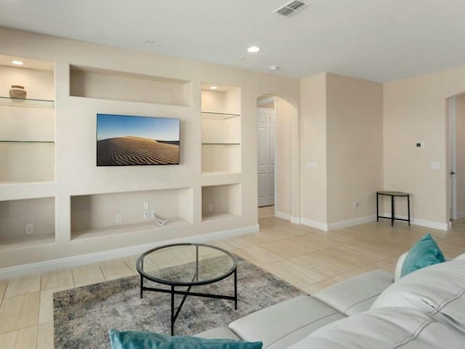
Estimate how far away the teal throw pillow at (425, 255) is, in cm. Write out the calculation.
Endpoints: (400, 275), (445, 259)
Actual size ≈ 26.6 cm
Size in the image = √((445 − 400)² + (275 − 259)²) = 48 px
Focal length ≈ 270 px
Distance from the camera = focal length × actual size / size in the image = 270 × 26.6 / 48 = 149.6 cm
